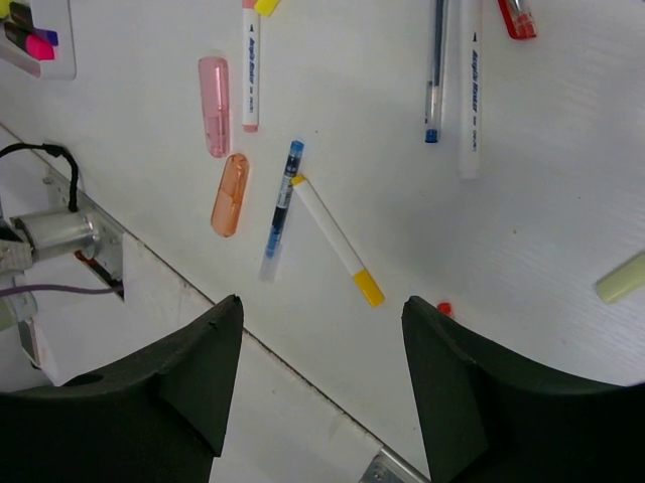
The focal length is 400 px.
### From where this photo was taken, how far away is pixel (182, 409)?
about 8.6 cm

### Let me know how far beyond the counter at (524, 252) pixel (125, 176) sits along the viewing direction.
about 23.9 cm

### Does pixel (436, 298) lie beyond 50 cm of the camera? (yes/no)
no

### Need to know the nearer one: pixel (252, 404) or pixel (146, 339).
pixel (252, 404)

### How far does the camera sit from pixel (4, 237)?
about 47.0 cm

